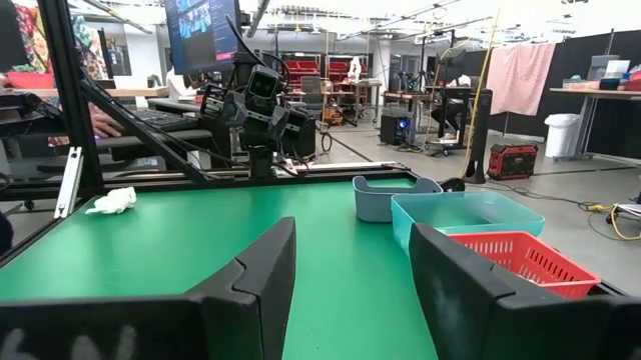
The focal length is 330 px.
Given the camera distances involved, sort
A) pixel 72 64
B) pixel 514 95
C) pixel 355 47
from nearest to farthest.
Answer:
1. pixel 72 64
2. pixel 514 95
3. pixel 355 47

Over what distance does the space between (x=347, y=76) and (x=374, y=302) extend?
17.093 feet

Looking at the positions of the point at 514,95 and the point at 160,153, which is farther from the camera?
the point at 514,95

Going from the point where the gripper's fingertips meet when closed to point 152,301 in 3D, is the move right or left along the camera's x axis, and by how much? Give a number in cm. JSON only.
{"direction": "left", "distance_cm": 3.0}

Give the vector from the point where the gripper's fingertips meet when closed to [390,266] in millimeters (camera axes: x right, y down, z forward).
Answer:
(89, 108, 373)

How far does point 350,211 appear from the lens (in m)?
0.678

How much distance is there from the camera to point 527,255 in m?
0.416

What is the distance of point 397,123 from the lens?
454.7cm

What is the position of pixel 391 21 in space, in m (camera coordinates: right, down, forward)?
(1.061, -2.489, 5.048)

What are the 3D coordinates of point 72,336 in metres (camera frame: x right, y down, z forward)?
(-0.029, 0.018, 0.038)

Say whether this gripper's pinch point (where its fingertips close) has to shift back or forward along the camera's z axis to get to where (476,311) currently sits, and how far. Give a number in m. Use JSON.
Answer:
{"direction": "back", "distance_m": 0.044}

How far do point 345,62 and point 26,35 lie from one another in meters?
3.944

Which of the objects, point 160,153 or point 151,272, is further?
point 160,153

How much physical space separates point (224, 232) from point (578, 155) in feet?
17.022

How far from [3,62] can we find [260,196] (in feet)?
7.939

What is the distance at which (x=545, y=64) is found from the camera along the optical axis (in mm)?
4004

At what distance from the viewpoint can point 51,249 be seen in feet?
1.704

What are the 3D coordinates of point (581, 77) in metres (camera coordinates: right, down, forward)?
(3.296, -1.324, 4.109)

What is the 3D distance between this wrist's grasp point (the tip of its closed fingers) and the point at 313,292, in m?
0.332

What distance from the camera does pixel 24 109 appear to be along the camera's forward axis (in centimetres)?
77.6

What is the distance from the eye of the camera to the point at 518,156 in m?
3.534

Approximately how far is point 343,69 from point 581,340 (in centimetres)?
550.3

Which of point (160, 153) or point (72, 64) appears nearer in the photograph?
point (72, 64)

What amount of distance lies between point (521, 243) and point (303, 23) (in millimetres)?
5215

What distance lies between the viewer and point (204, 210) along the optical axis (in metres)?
0.681

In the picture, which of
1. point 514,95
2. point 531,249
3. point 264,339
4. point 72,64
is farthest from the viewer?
point 514,95

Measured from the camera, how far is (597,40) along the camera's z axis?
12.908 ft
